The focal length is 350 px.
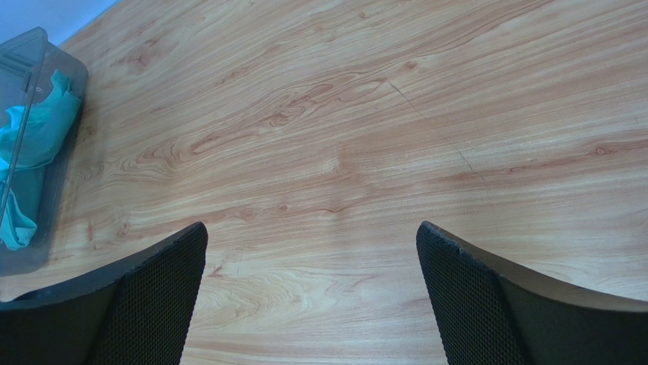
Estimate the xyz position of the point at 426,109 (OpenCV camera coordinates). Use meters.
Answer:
(0.089, -0.063, 0.305)

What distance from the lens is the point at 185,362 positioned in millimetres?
385

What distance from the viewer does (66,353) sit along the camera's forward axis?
64 millimetres

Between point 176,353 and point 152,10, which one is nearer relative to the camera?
point 176,353

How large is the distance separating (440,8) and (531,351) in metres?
0.32

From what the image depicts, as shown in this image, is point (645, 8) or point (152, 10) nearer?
point (645, 8)

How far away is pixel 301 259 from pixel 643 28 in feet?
1.02

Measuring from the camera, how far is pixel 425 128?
0.30 m

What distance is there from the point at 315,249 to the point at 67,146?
1.820 feet

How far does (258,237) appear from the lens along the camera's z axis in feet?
1.21

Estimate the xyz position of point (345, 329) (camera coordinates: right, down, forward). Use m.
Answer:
(0.018, 0.127, 0.302)

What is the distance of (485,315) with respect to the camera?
91 mm

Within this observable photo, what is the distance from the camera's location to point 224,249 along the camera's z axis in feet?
1.27

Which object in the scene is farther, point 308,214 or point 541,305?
point 308,214

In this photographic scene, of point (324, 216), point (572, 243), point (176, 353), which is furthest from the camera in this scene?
point (324, 216)

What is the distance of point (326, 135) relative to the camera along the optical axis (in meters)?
0.35

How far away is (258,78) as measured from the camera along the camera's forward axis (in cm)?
41.5

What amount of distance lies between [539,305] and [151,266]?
95 millimetres

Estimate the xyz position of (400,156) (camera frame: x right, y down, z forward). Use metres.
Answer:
(0.066, -0.023, 0.309)

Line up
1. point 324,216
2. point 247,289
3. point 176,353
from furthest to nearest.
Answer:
1. point 247,289
2. point 324,216
3. point 176,353

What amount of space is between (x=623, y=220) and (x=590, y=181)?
0.03 meters

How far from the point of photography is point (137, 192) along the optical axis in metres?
0.49

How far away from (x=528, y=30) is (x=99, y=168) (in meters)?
0.60
